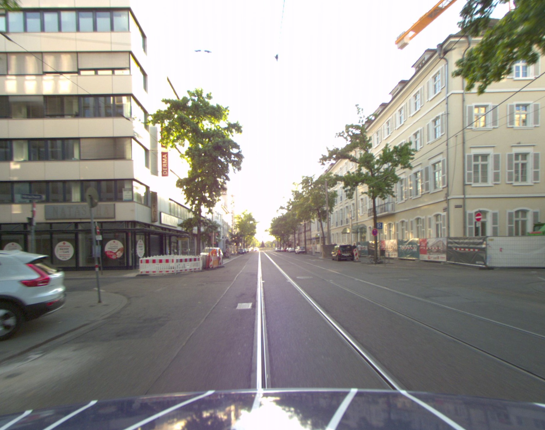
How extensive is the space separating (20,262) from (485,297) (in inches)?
485

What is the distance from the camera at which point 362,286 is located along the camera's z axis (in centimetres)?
1141

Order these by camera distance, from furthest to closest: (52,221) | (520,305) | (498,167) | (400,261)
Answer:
(400,261) > (498,167) > (52,221) > (520,305)

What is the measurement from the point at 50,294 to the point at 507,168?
26905 mm

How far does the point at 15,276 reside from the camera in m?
4.99

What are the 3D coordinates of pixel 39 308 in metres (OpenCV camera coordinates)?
(-4.54, 1.81, 5.01)

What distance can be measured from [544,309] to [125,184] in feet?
74.7

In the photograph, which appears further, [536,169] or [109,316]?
[536,169]

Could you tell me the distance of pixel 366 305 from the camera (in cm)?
779

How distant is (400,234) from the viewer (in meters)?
28.3

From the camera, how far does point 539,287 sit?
10.4m

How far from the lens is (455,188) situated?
20839 millimetres

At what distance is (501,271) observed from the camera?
52.6ft

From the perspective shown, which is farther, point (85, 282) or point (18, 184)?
point (18, 184)

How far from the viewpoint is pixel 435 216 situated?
22922mm

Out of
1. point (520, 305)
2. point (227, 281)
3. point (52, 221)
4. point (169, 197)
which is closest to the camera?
point (520, 305)

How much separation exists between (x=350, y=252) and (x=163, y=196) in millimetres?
19766

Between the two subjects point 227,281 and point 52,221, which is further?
point 52,221

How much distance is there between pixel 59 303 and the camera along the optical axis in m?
5.91

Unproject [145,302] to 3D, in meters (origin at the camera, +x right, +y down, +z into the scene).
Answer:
(-4.16, 2.89, 8.60)

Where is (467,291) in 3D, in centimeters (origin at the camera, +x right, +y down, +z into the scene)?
(676, 272, 969)

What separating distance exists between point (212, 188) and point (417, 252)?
1790cm

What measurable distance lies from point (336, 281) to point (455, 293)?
190 inches
